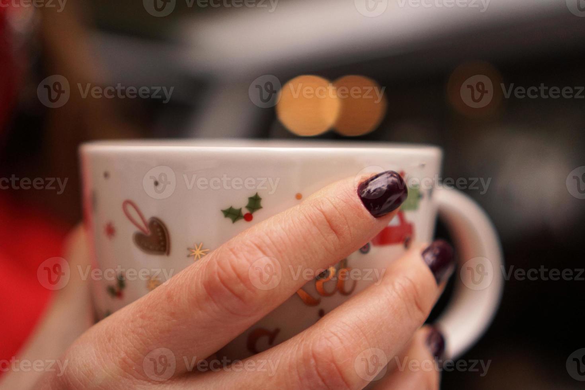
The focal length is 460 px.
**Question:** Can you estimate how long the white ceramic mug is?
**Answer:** 0.108 meters

